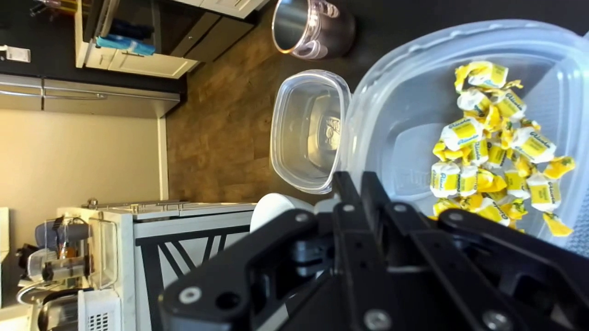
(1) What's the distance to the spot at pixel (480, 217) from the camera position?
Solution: About 12.0 centimeters
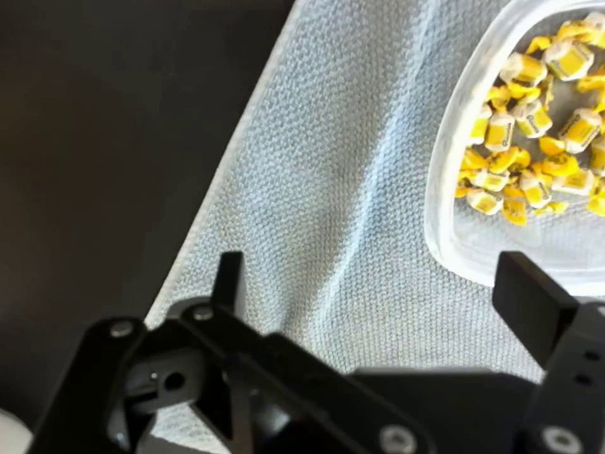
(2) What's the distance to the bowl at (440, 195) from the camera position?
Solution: About 25.3 centimeters
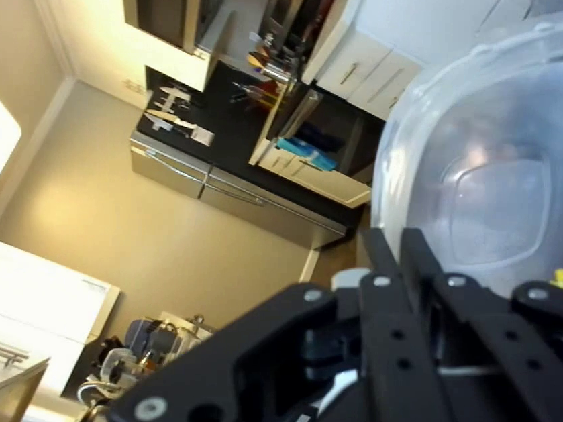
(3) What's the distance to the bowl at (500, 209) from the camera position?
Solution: About 18.4 centimeters
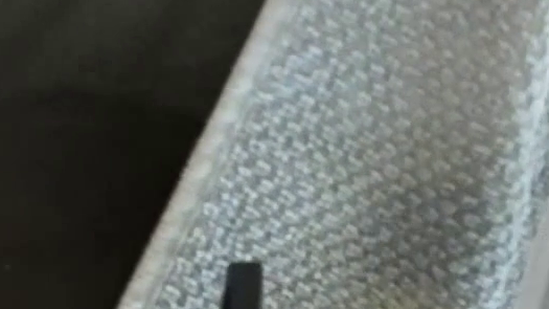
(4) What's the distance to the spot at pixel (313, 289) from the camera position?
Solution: About 18.1 centimeters
